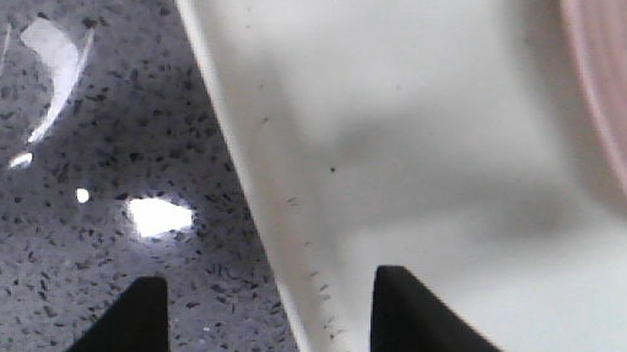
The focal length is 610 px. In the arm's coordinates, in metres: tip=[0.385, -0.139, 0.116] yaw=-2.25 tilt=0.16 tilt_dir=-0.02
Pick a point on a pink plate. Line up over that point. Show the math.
Pink plate: at (626, 71)
Where the gripper would land: (275, 254)
Offset right in the picture ~ 0.075 m
Offset up in the picture ~ 0.047 m
Picture right, in the arm's axes = (cos(yaw), sin(yaw)) = (cos(-2.25), sin(-2.25)) = (-0.628, -0.778)
Picture up, in the arm's axes = (-sin(yaw), cos(yaw)) = (0.778, -0.628)
Move = offset right * picture right + offset up * picture up = 0.075 * (-0.628, -0.778) + 0.047 * (0.778, -0.628) = (-0.011, -0.088) m
New position = tip + move = (0.385, -0.139) + (-0.011, -0.088) = (0.374, -0.227) m
Length of the move = sqrt((-0.011)**2 + (-0.088)**2) = 0.089 m
Lined up to begin with (within 0.02 m)? 0.089 >= 0.02, so no
